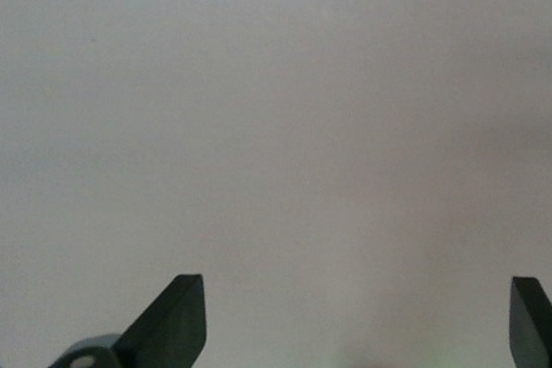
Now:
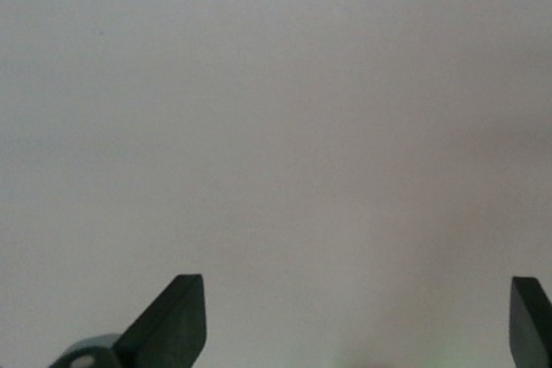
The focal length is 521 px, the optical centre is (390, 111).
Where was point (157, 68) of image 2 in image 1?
[150, 74]
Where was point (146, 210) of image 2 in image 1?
[143, 215]
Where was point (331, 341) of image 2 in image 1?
[329, 342]
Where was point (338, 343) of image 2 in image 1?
[336, 343]
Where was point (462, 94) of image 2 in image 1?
[453, 91]
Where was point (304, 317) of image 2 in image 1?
[302, 318]
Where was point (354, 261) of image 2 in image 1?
[350, 261]
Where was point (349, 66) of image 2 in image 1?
[339, 66]
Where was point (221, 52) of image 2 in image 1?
[212, 56]
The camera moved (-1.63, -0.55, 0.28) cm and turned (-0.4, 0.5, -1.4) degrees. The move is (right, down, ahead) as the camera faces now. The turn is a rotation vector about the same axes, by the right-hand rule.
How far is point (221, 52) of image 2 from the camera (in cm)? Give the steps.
In image 1: (212, 56)
Lens distortion: small
With the camera's turn undone = (212, 56) rotated by (0.4, -0.5, 1.4) degrees = (208, 48)
Shift in x = 208 - 221 = -13 px
Pixels from centre = 208 - 390 = -182 px
Depth = (focal length * move right - pixels from centre * move ahead) / shift = (521 * (-1.63) - (-182) * 0.28) / (-13) = (-849.23 - (-50.96)) / (-13) = -798.27 / (-13) = 61.4 cm
